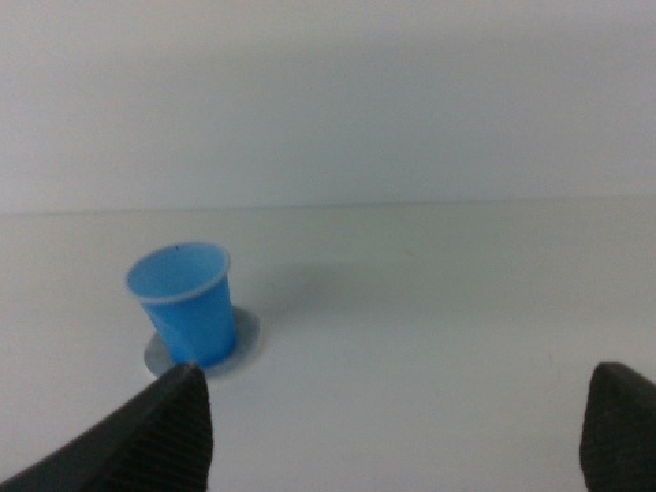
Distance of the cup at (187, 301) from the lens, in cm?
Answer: 40.3 centimetres
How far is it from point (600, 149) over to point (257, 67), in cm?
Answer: 33.0 centimetres
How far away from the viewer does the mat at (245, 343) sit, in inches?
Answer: 18.8 inches
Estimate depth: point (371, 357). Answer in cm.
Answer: 44.9 centimetres
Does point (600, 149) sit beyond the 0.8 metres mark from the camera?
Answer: no
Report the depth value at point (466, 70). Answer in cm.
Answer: 55.1 centimetres
